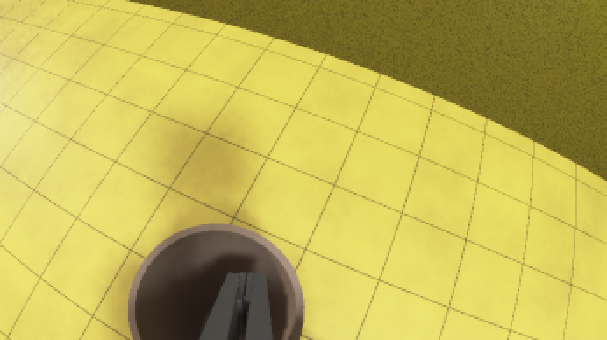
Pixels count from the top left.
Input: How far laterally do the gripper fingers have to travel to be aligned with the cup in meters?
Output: left by 0.032
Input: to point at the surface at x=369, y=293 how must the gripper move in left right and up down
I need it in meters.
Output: right by 0.068 / down by 0.061
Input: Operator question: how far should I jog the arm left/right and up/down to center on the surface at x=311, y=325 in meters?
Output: right by 0.030 / down by 0.074
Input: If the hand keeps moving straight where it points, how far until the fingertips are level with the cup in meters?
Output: 0.045
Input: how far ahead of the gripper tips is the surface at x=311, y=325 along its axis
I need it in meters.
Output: 0.066
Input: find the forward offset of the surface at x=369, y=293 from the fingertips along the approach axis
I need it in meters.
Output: 0.080
